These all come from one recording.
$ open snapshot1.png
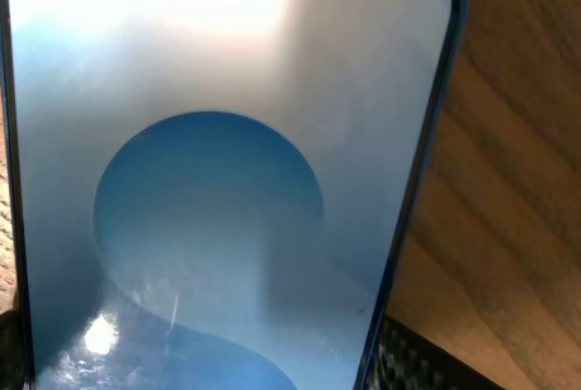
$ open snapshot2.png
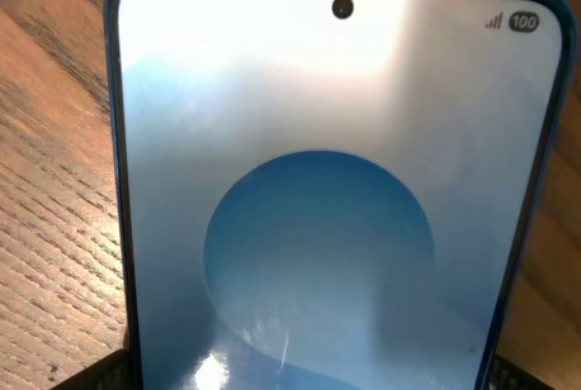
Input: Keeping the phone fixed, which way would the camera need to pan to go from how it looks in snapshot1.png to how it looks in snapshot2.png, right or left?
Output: left
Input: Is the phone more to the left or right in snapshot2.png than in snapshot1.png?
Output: right
